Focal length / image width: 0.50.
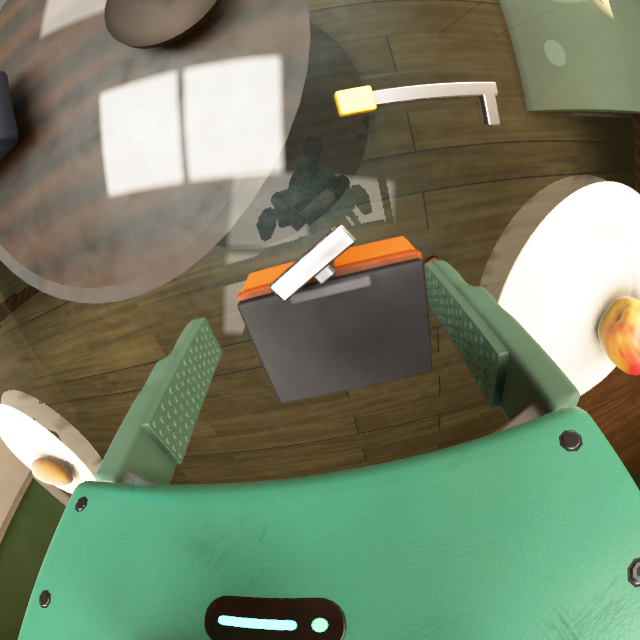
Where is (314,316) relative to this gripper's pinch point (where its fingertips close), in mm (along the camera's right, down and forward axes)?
(-2, 2, 55)

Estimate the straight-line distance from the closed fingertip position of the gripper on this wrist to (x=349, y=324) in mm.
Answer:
62

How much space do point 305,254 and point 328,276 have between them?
0.062 feet

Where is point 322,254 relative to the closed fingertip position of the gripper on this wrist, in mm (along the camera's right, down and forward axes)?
(3, -29, 12)

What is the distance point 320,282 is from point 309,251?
20mm

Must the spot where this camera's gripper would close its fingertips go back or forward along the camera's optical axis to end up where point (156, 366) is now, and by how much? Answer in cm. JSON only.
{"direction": "back", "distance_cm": 3.0}

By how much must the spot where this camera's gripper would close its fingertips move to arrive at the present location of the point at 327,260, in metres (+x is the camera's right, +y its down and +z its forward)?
(0.006, -0.026, 0.014)

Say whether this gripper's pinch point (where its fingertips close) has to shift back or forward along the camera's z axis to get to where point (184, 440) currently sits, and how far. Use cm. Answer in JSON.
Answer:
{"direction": "back", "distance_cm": 4.2}

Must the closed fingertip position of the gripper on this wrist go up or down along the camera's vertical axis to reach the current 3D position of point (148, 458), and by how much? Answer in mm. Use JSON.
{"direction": "down", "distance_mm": 49}

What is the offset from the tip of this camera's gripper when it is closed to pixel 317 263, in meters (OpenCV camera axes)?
(0.001, -0.025, 0.015)

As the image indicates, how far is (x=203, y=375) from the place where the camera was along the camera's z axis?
5.19 inches

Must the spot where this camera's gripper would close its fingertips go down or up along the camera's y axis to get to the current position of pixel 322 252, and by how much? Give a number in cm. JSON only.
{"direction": "up", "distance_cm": 3.0}

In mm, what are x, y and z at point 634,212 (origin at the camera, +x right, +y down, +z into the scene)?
(323, -110, 196)

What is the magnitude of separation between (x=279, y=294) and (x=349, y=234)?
0.049m

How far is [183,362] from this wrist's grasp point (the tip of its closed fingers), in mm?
63

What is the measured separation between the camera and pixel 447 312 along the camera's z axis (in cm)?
11.4

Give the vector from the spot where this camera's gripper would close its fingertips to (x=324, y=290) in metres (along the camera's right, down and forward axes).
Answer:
(0.004, -0.013, 0.039)

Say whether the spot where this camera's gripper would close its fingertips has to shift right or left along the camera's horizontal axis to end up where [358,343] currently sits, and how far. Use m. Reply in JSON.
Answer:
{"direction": "right", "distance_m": 0.028}

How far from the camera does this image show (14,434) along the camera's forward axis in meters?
0.376

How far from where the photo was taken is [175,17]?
0.129 meters
